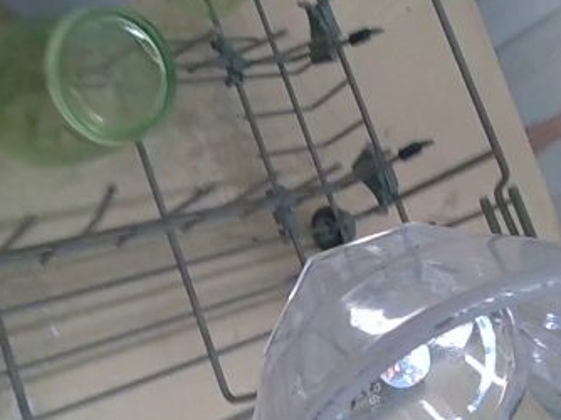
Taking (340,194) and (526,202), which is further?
(526,202)

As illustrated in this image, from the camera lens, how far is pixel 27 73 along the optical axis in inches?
11.87

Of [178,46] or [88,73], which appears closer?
[88,73]

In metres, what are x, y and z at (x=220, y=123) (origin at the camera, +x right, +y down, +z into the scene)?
(-0.044, -0.062, 0.477)

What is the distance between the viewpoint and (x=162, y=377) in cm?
38.2

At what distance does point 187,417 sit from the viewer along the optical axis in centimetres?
38.2

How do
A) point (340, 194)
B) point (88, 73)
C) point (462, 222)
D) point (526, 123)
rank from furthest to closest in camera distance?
point (526, 123), point (462, 222), point (340, 194), point (88, 73)

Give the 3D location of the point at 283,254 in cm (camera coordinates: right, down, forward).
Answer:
(0.1, 3.2, 46.8)

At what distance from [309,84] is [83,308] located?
27.7 centimetres

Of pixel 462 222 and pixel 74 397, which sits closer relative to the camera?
pixel 74 397

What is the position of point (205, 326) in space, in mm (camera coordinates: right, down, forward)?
(-47, 73, 405)

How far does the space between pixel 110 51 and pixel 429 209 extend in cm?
36.0

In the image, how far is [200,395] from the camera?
0.392 metres

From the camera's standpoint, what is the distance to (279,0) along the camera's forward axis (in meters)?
0.564

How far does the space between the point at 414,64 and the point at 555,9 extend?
22.2 cm

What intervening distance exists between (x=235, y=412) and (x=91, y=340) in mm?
102

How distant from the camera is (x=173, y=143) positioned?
44.7cm

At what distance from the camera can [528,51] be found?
0.779 metres

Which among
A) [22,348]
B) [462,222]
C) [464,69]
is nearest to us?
[22,348]

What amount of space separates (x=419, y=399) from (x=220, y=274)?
28.4 centimetres

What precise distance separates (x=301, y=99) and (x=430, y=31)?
0.218 metres

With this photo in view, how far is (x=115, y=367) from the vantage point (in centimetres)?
36.8

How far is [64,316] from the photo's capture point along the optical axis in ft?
1.185
